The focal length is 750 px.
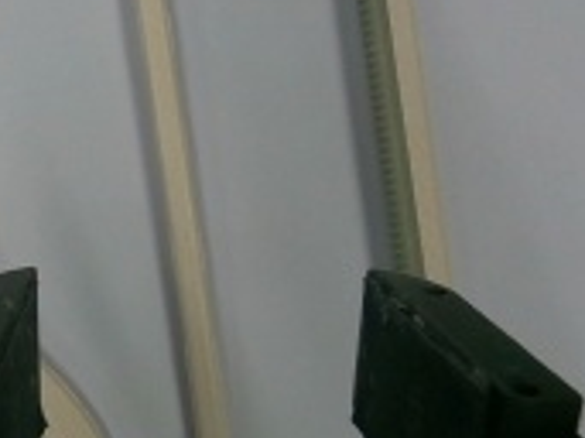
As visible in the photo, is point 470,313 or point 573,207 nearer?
point 470,313

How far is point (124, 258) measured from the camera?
0.165m

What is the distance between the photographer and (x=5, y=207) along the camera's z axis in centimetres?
15.8

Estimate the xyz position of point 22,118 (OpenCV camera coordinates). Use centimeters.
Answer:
(-6.0, -2.3, 16.1)

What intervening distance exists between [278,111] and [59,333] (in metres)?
0.072

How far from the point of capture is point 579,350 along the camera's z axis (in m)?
0.198

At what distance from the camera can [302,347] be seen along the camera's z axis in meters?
0.176

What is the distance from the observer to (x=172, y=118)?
0.171 metres

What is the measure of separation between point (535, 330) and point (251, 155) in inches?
3.21

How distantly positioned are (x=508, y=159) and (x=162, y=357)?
9.7cm

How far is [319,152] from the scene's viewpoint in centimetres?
18.1

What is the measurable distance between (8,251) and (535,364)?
115 millimetres

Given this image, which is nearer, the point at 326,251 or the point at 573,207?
the point at 326,251

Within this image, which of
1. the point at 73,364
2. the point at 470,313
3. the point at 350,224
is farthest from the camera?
the point at 350,224

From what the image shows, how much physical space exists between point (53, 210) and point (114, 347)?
0.034 metres

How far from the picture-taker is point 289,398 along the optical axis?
17.4 cm

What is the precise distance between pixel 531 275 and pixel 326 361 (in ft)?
0.182

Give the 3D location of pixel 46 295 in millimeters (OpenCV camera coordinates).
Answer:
(-55, 17, 159)

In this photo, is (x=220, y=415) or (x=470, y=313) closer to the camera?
(x=470, y=313)

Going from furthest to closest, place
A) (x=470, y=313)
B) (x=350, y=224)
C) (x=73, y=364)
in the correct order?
(x=350, y=224) → (x=73, y=364) → (x=470, y=313)

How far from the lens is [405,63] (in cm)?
18.9

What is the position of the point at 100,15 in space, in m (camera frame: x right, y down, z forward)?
(-0.044, -0.046, 0.168)

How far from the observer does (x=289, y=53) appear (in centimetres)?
18.1
